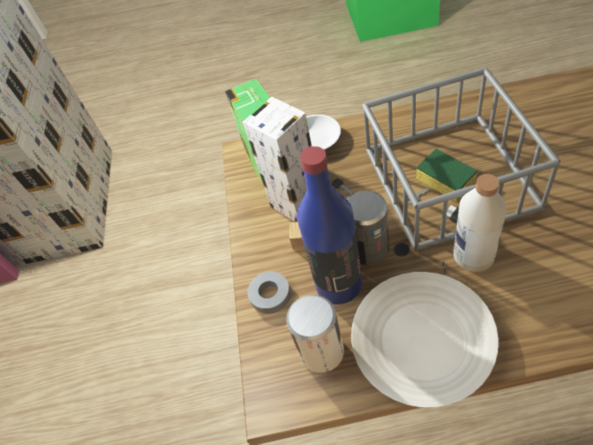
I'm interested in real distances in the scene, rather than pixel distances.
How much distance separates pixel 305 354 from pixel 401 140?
47.8cm

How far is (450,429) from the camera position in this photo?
145.8 cm

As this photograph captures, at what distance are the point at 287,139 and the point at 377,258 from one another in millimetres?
236

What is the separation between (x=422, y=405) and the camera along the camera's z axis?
27.71 inches

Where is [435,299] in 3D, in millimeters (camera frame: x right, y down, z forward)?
(213, 119, 810)

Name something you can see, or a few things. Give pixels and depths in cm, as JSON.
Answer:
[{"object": "can", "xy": [371, 226], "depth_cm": 78.2}, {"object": "plate", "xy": [424, 339], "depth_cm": 77.9}]

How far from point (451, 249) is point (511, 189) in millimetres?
168

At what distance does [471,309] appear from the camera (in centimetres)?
78.1

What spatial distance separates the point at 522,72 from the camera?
2253 millimetres

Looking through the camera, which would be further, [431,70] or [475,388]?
[431,70]

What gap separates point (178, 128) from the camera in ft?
7.82

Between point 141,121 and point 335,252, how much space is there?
1.94 m

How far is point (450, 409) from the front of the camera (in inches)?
58.64

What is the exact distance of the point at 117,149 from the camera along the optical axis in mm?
2364

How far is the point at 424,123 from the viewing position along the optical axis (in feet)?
3.43

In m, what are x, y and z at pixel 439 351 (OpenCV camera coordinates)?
(0.208, 0.188, 0.764)

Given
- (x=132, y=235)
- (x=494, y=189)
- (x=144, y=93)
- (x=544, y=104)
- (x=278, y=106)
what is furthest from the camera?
(x=144, y=93)

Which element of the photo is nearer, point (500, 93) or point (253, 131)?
point (253, 131)
